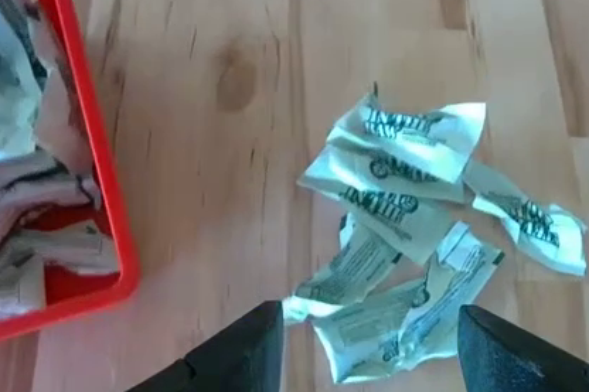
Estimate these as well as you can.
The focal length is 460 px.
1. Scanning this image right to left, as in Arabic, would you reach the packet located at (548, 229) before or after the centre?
Before.
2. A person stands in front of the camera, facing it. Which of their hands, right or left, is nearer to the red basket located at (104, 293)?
Right.
